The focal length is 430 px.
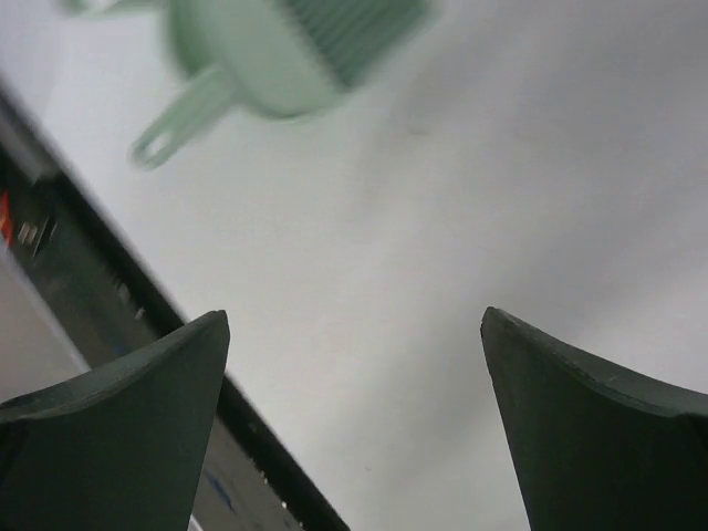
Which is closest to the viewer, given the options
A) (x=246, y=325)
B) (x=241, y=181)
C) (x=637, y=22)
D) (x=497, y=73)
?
(x=637, y=22)

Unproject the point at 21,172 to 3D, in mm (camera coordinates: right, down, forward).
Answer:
(-338, -96, 428)

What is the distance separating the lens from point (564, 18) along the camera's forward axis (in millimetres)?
197

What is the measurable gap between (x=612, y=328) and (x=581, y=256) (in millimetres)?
40

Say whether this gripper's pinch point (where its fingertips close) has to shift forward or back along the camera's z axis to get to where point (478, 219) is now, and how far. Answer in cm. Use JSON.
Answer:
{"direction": "forward", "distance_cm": 8.6}

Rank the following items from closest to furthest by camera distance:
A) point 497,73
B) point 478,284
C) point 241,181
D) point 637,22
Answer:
point 637,22
point 497,73
point 478,284
point 241,181

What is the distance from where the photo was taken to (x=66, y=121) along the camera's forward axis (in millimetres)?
382

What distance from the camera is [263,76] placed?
0.272 m

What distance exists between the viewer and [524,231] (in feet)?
0.740

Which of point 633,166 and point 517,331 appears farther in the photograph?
point 633,166

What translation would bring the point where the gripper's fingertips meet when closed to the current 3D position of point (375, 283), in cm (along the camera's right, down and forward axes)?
(1.2, -0.7, 12.4)

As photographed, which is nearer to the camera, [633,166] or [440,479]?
[633,166]

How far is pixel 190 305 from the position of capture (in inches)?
14.19

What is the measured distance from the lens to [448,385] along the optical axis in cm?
26.6

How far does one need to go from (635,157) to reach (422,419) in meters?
0.192

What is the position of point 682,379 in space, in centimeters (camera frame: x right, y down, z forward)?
(15.5, 5.3, 20.5)

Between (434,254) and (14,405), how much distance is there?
0.681ft

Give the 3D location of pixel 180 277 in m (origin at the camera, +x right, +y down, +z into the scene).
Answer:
(-0.148, 0.007, 0.358)

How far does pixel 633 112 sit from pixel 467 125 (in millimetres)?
75

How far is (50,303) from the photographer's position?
0.460m

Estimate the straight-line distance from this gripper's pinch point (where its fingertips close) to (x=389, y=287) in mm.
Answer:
122

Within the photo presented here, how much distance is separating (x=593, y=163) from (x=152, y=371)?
20.5cm

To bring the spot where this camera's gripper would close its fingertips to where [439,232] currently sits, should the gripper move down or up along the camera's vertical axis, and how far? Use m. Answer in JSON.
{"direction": "up", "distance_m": 0.037}

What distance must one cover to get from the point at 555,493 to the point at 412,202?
0.180 meters

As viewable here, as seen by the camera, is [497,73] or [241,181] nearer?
[497,73]

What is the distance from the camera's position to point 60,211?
0.417 m

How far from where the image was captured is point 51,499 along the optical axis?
0.217 ft
